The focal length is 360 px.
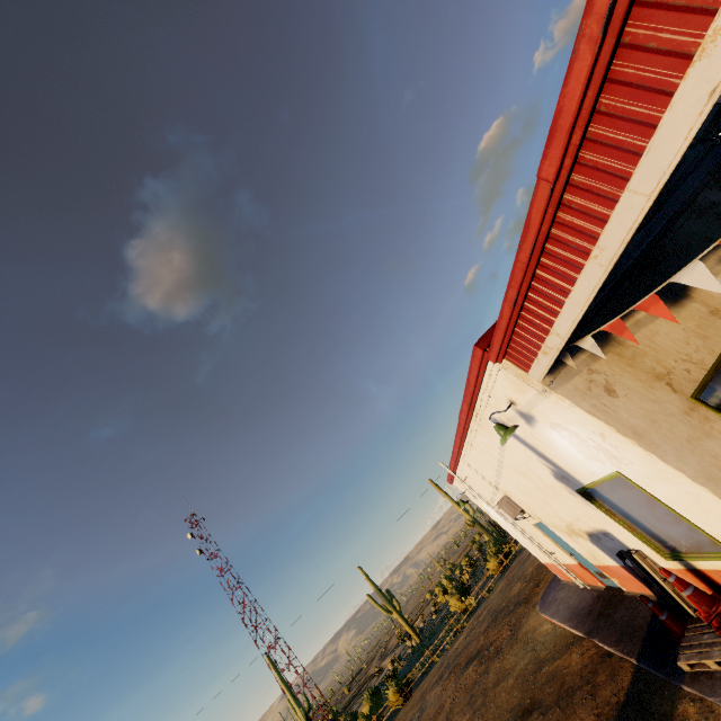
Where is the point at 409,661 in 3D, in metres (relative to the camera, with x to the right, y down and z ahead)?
(4.59, 28.24, 33.78)

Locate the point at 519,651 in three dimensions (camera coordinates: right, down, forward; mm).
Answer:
(5144, 9397, 11633)

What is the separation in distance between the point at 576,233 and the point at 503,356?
2.31m

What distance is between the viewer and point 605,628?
827cm

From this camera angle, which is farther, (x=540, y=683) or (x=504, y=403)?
(x=540, y=683)

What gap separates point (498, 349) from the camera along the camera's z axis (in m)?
5.04

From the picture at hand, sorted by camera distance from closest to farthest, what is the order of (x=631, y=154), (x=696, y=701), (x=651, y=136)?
(x=651, y=136)
(x=631, y=154)
(x=696, y=701)

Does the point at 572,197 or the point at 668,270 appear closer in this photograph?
the point at 572,197

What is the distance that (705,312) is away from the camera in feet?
16.8

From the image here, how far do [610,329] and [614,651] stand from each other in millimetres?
7579

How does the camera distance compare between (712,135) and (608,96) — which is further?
(712,135)

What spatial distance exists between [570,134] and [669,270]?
452 centimetres

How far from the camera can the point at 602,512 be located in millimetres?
6430

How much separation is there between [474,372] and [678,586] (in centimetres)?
435

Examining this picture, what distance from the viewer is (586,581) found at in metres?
10.6

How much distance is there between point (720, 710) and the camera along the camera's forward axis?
4625 millimetres

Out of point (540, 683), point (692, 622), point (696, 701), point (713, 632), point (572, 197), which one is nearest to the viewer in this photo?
point (572, 197)

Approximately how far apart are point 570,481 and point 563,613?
7.16m

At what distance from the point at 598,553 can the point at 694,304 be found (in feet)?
19.6

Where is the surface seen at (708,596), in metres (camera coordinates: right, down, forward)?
(5.08, 3.45, 5.27)

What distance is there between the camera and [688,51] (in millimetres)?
1887

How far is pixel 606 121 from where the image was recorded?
236 cm

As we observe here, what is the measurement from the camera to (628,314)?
5312 mm
